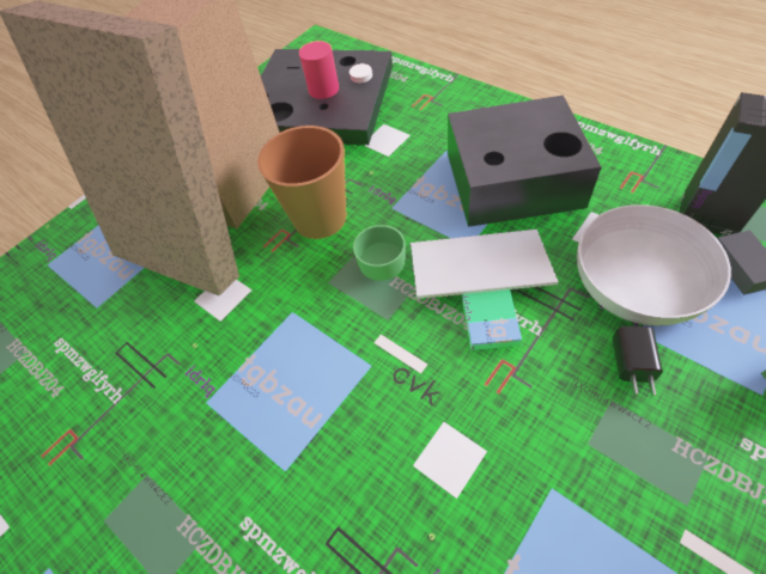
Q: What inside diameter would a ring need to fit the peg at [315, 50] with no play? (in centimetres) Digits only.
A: 3.7
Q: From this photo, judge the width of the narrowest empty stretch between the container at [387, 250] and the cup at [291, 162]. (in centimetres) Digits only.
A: 3.4
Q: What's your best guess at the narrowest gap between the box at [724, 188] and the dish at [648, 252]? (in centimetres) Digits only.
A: 1.4
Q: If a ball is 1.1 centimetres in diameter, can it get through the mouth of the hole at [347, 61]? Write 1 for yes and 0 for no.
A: 1
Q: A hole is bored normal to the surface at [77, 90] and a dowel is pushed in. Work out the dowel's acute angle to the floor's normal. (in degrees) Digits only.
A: 75
